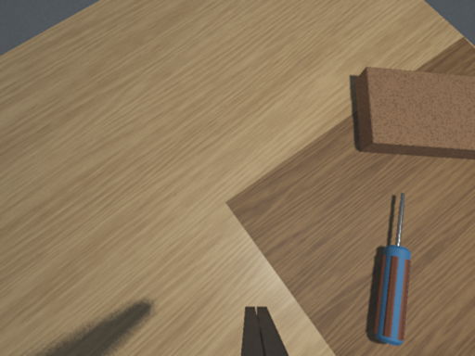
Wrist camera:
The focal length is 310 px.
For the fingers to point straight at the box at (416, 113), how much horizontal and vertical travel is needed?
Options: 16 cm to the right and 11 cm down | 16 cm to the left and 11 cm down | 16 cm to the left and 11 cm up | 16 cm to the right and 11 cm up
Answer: 16 cm to the right and 11 cm up
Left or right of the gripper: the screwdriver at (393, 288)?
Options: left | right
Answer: right
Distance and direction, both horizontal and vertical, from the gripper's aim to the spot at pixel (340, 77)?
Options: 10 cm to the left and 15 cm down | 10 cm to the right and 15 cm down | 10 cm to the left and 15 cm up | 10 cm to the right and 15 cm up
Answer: 10 cm to the right and 15 cm up
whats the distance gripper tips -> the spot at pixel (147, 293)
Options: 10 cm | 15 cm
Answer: 15 cm
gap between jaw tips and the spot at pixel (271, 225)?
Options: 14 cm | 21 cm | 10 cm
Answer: 14 cm
